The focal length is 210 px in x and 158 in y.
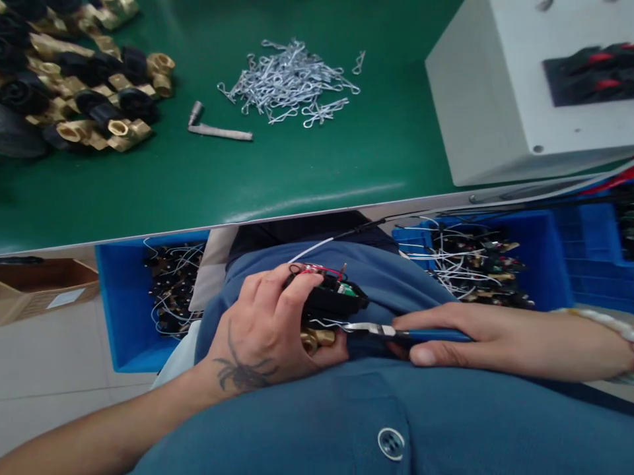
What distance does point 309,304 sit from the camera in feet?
0.53

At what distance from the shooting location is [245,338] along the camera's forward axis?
137 mm

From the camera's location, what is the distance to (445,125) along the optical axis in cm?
25.7

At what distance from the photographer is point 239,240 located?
0.39 m

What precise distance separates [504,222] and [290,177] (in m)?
0.92

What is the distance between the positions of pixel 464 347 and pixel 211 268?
0.45 meters

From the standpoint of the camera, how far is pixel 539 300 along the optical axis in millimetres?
878

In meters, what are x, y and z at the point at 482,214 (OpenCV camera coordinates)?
(0.508, -0.092, 0.750)

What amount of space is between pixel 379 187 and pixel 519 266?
81.0cm

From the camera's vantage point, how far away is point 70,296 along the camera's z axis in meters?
0.65

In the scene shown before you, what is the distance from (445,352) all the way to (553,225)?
3.287ft

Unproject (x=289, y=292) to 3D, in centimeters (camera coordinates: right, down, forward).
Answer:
(-1.9, 5.0, 13.9)

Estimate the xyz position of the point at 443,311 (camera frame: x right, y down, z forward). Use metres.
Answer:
(0.093, 0.075, 0.169)

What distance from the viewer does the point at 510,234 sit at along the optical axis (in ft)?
2.78

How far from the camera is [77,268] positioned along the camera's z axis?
2.883ft

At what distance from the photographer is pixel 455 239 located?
2.816ft

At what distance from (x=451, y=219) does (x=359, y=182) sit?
2.185 ft
